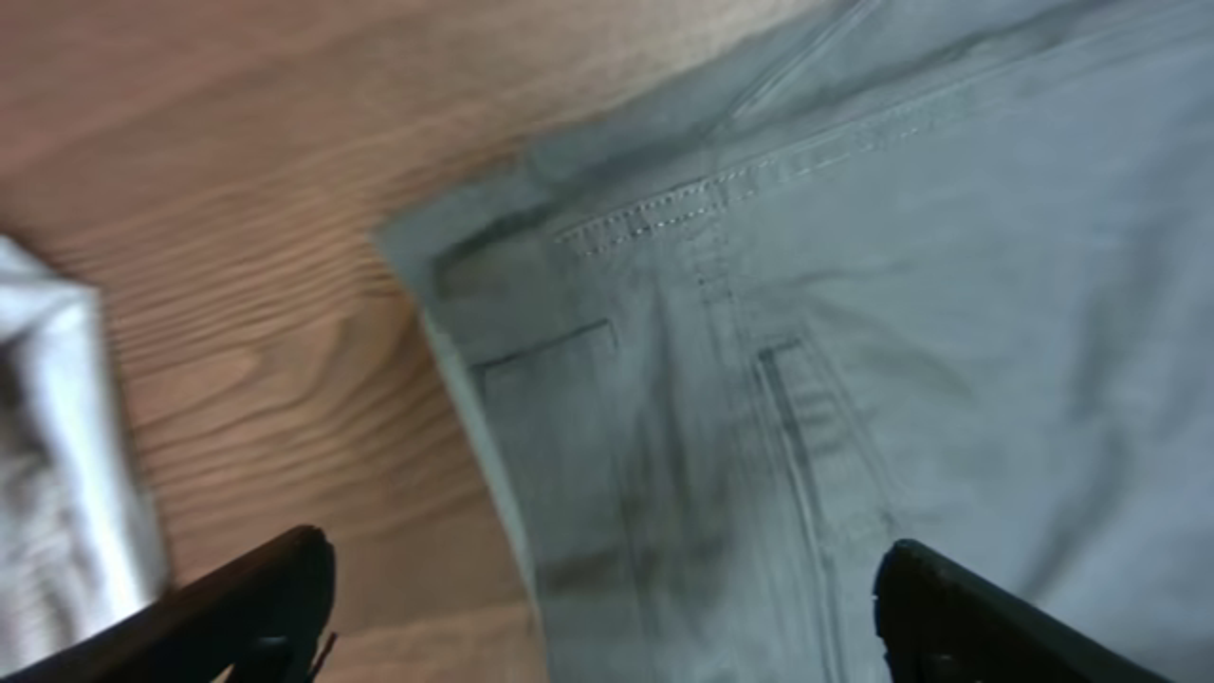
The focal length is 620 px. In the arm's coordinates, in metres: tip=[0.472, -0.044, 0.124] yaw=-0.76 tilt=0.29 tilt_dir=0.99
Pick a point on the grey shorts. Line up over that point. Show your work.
Grey shorts: pixel (816, 296)
Spot straight below the gripper: (625, 376)
Error right in the picture ≈ 0.066 m
Error up in the picture ≈ 0.029 m
Picture right, in the arm's axes = (cos(yaw), sin(yaw)) = (cos(-0.76), sin(-0.76)) = (0.725, -0.689)
Picture up, in the arm's axes = (-sin(yaw), cos(yaw)) = (0.689, 0.725)
Move = error right × picture right + error up × picture up = 0.066 × (0.725, -0.689) + 0.029 × (0.689, 0.725) = (0.068, -0.024) m
Target = tip + move = (0.472, -0.044) + (0.068, -0.024) = (0.540, -0.068) m
Distance to move = √(0.068² + (-0.024)²) = 0.072 m
Lined up to begin with (within 0.02 m)? 0.072 ≥ 0.02, so no
